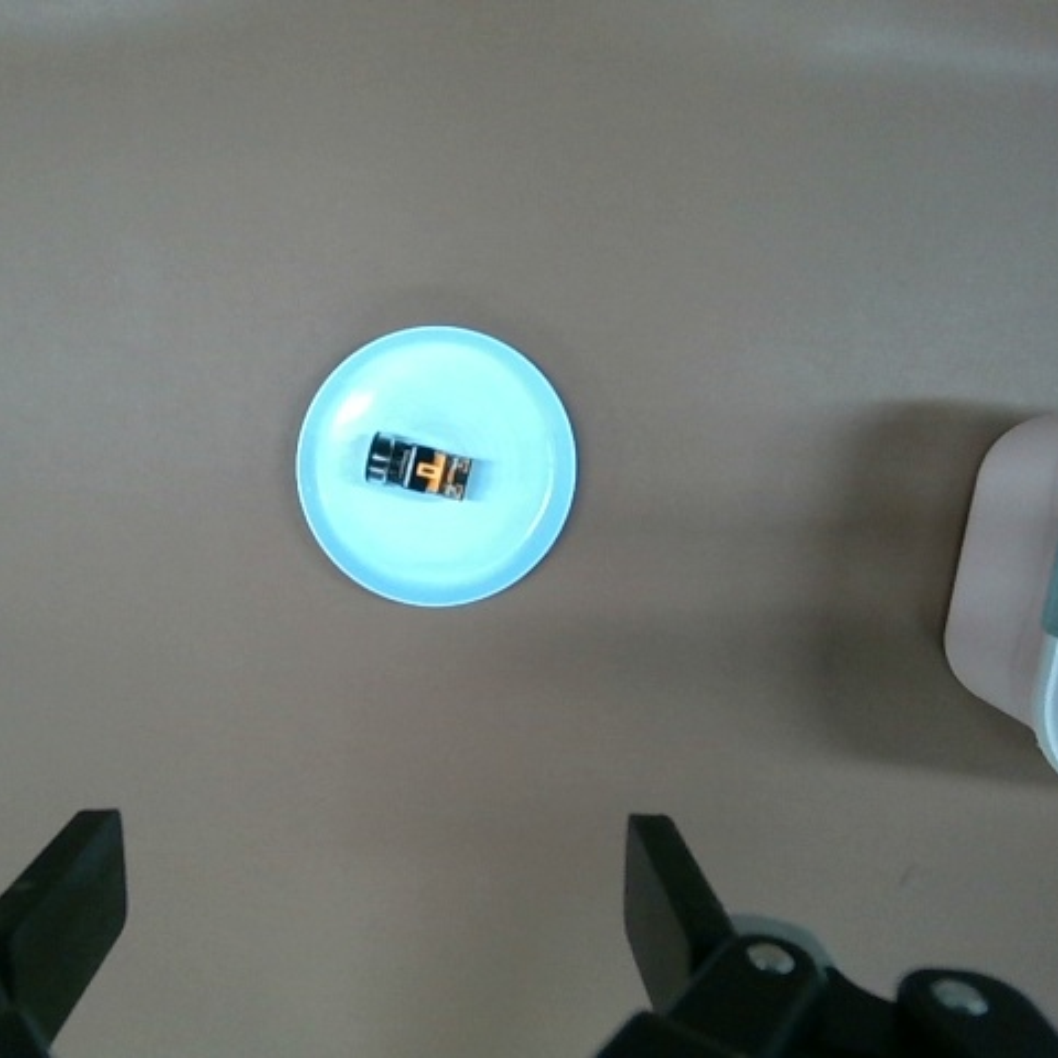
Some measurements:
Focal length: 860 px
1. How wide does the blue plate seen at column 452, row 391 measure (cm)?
about 18.5 centimeters
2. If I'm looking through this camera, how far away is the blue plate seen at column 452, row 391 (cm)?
about 57.5 centimeters
